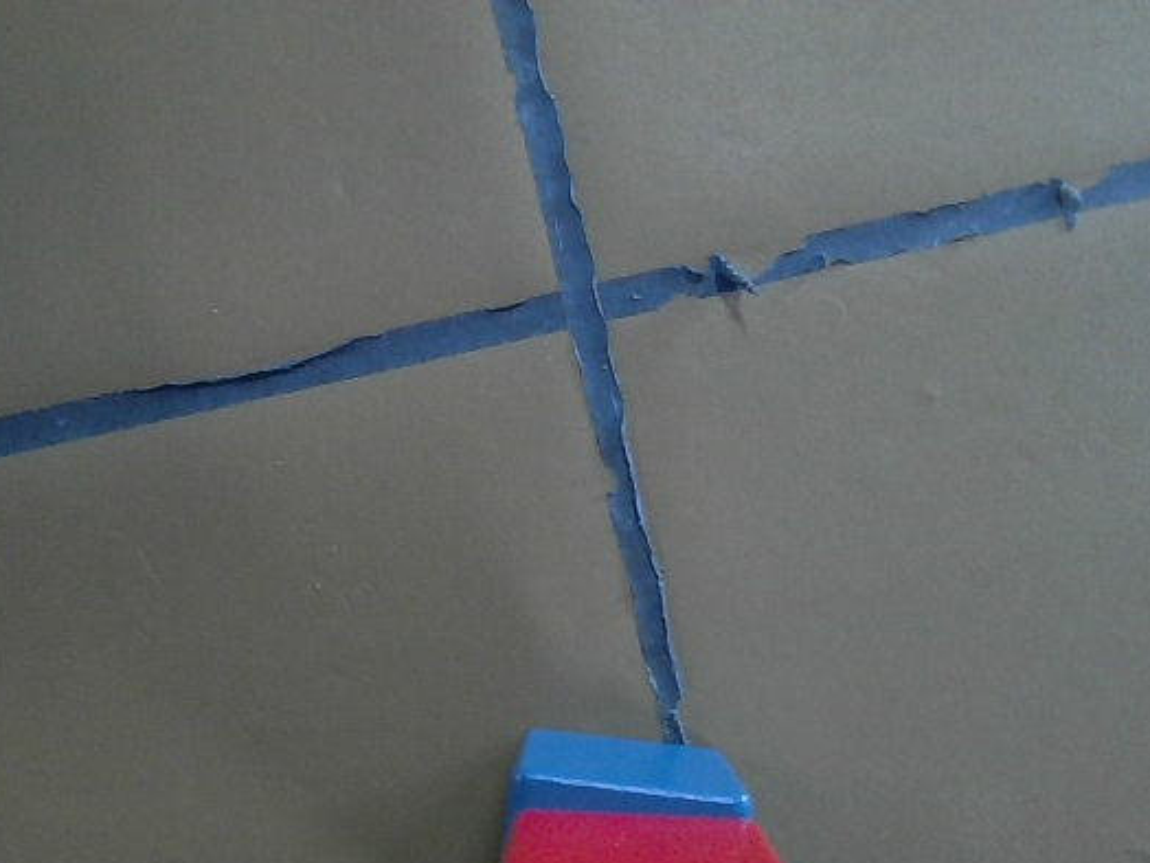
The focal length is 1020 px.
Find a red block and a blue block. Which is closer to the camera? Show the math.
Red block: pixel (560, 850), depth ≈ 17.4 cm
Blue block: pixel (580, 774), depth ≈ 21.1 cm
Compare the depths: 17.4 < 21.1
Answer: red block
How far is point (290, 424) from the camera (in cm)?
25.8
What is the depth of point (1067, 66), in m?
0.26
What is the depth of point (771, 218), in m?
0.26
